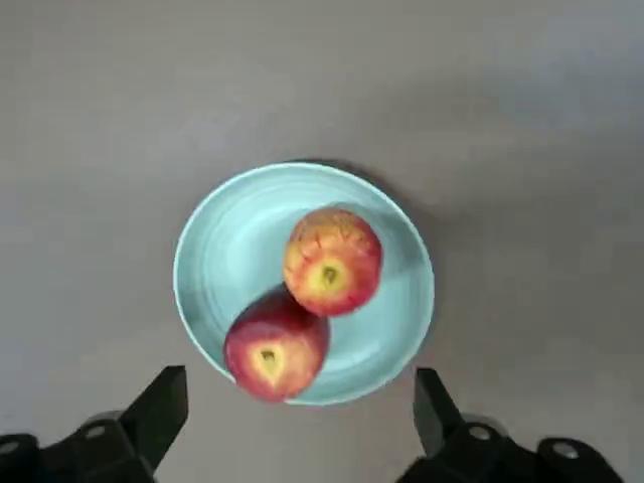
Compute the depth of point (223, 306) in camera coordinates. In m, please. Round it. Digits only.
0.33

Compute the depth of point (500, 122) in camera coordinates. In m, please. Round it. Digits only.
0.27

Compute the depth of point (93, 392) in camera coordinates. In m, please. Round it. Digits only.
0.38

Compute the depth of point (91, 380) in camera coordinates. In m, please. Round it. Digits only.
0.38

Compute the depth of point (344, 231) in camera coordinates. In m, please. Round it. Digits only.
0.25

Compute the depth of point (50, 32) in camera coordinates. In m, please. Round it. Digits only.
0.29

